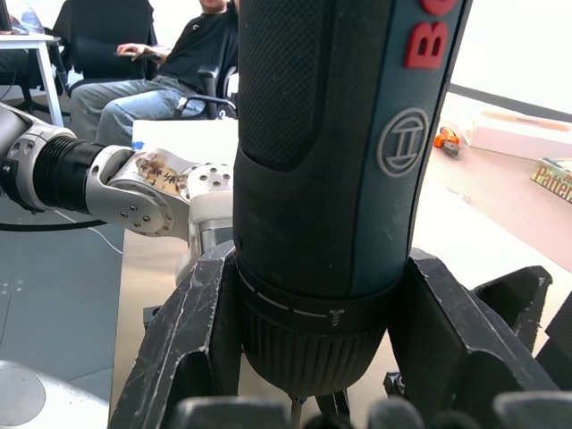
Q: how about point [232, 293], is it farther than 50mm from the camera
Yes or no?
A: Yes
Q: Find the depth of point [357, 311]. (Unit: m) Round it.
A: Approximately 0.07m
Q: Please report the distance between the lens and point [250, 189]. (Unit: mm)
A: Approximately 64mm
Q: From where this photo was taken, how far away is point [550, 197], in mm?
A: Approximately 472mm
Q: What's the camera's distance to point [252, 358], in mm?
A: Approximately 88mm
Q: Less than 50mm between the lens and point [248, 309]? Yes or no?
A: No
